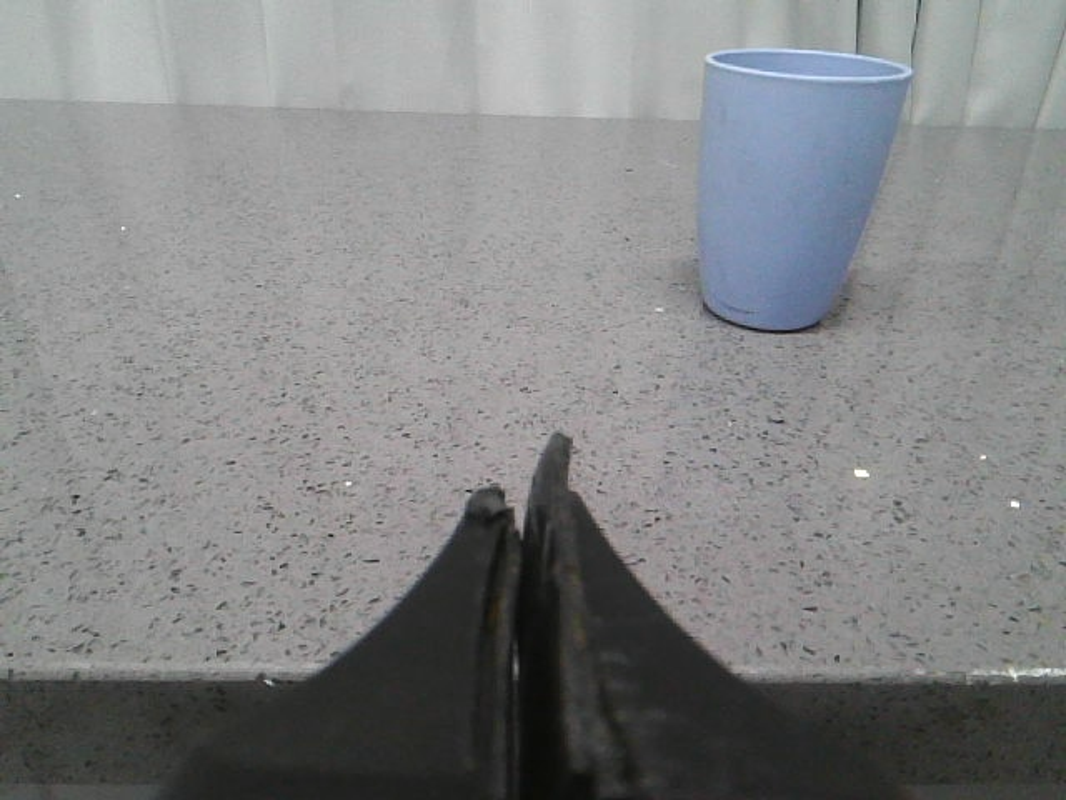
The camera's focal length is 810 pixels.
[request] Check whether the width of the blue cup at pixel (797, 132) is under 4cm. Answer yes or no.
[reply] No
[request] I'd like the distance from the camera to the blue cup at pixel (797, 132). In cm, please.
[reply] 30.0cm
